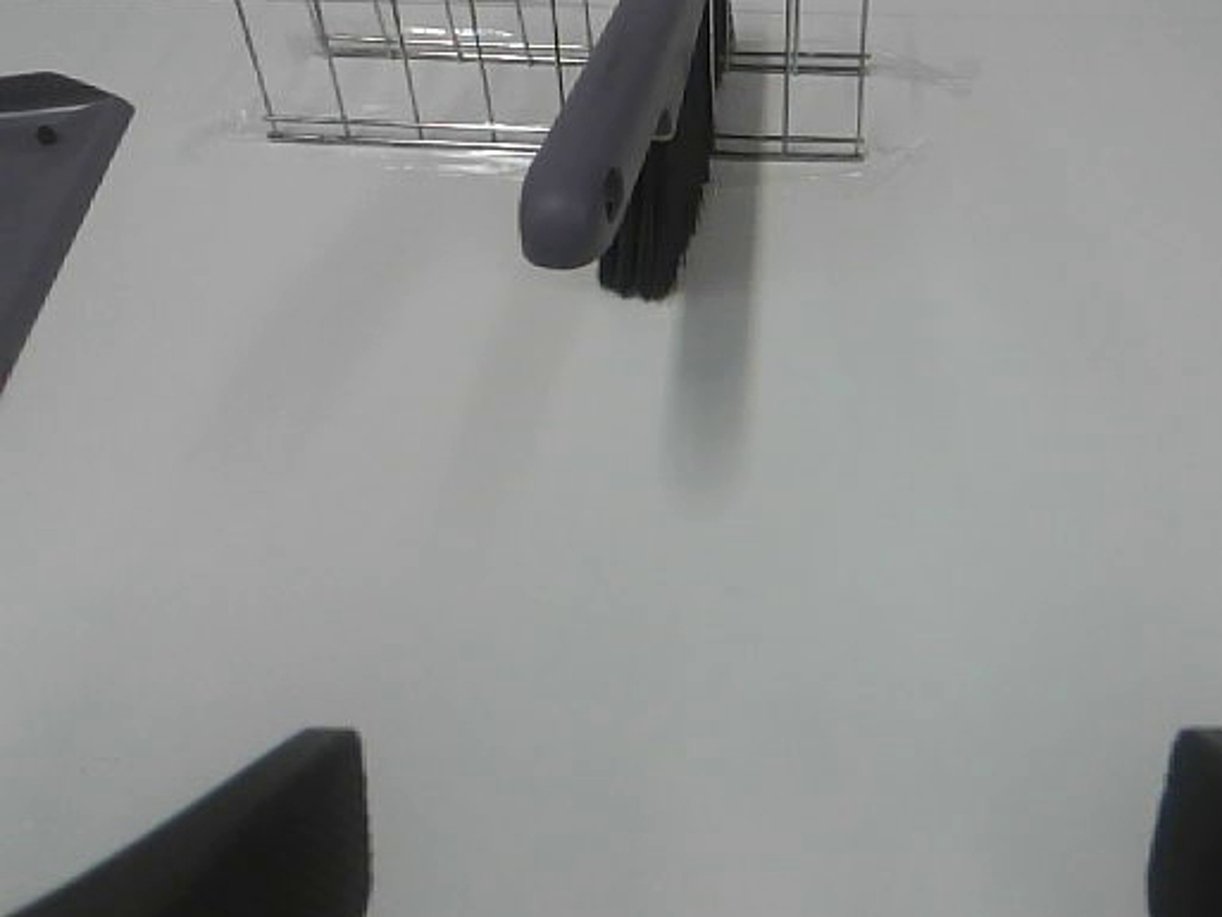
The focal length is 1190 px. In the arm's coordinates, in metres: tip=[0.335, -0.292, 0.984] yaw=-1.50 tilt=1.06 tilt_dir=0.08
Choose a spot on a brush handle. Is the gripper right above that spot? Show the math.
Brush handle: at (622, 105)
Where the gripper would land: below the picture
Offset right in the picture ≈ -0.043 m
Offset up in the picture ≈ 0.302 m
Picture right, in the arm's axes = (cos(yaw), sin(yaw)) = (cos(-1.50), sin(-1.50)) = (0.071, -0.997)
Picture up, in the arm's axes = (-sin(yaw), cos(yaw)) = (0.997, 0.071)
Move = offset right · picture right + offset up · picture up = -0.043 · (0.071, -0.997) + 0.302 · (0.997, 0.071) = (0.298, 0.064) m
Target = tip + move = (0.335, -0.292) + (0.298, 0.064) = (0.633, -0.228) m
Distance to move = √(0.298² + 0.064²) = 0.305 m
Lined up (within 0.02 m)? 0.305 ≥ 0.02, so no
